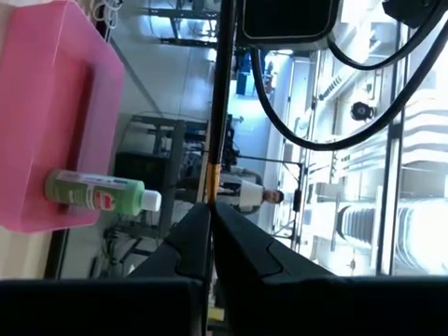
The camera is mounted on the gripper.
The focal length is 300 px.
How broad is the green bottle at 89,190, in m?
About 0.046 metres
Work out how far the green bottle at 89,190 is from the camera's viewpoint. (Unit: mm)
About 417 millimetres
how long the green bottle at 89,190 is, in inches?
About 6.5 inches
